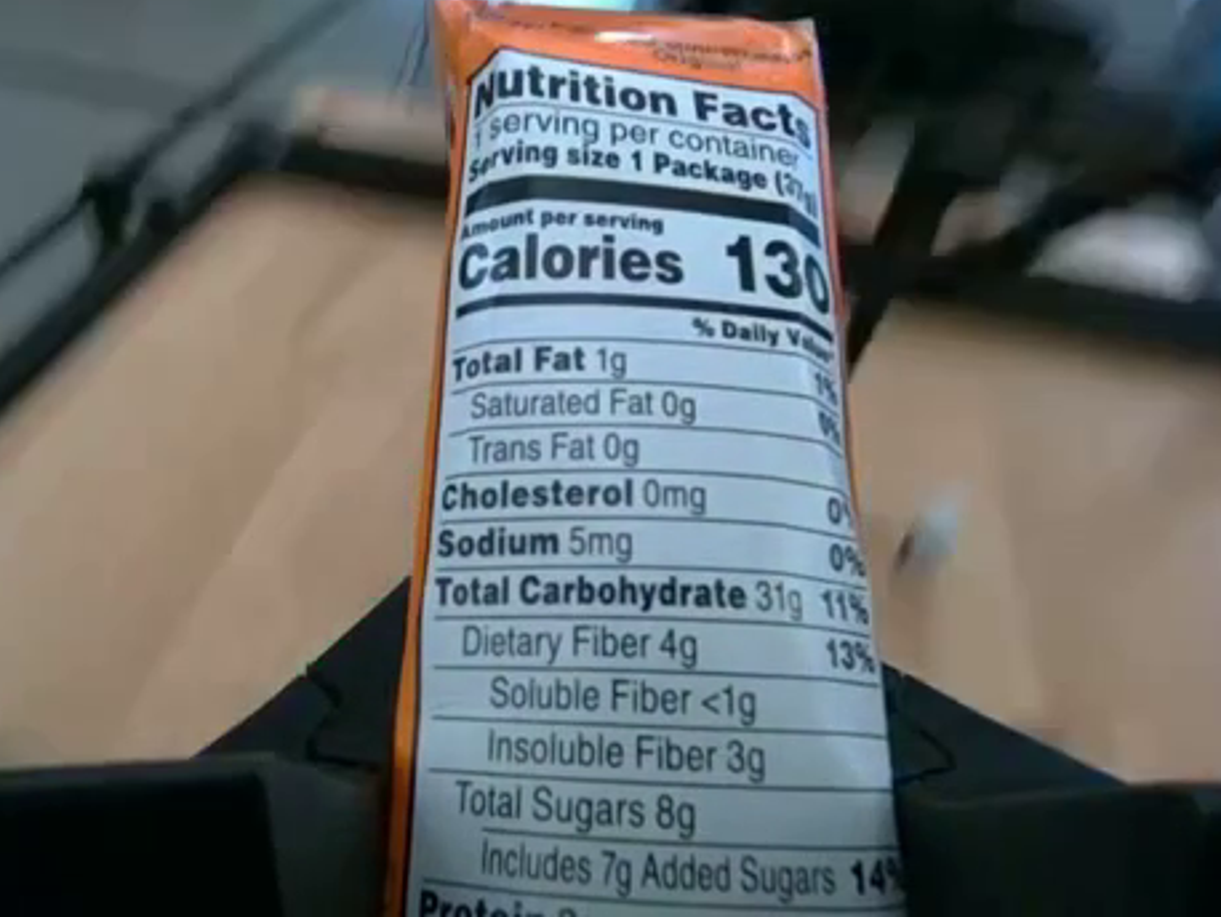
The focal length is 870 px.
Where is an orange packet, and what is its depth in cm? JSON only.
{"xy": [643, 758], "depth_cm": 5.8}
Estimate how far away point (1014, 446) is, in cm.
48.9
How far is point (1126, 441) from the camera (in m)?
0.498
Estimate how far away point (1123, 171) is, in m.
0.244
